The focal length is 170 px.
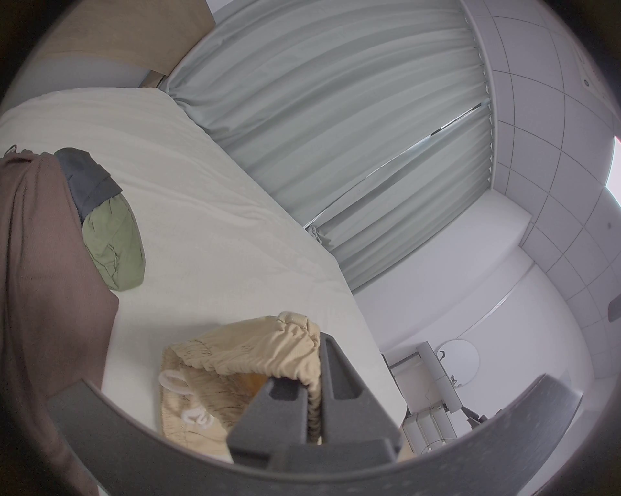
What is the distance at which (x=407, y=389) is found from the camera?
5.662 ft

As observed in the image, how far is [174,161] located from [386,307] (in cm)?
235.6

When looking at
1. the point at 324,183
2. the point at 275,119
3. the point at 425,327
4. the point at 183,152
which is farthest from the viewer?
the point at 425,327

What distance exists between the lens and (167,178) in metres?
0.337

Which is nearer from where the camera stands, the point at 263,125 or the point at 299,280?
the point at 299,280

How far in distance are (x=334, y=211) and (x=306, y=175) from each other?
0.405m

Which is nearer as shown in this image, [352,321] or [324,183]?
[352,321]

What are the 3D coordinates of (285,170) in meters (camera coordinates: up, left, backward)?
(0.534, 0.173, -1.081)

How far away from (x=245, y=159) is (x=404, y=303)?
225.8 centimetres

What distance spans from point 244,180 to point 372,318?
209.8cm

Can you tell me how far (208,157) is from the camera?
62.5 cm

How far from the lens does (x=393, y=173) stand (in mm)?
1246

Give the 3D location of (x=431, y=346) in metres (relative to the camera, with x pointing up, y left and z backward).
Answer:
(-1.374, -1.688, -1.806)

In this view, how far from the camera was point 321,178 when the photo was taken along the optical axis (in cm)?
117.6

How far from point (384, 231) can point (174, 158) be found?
1769mm

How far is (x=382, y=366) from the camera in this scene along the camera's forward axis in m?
0.867

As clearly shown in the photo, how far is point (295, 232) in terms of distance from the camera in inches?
42.61

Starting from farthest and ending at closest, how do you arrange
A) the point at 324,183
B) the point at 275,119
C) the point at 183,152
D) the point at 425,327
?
1. the point at 425,327
2. the point at 324,183
3. the point at 275,119
4. the point at 183,152

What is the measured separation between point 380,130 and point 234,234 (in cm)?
121.7

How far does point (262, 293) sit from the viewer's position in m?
0.431

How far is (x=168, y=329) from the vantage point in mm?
181

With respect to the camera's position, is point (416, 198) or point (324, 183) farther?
point (416, 198)

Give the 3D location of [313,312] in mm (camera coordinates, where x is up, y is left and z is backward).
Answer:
(-241, -12, -608)
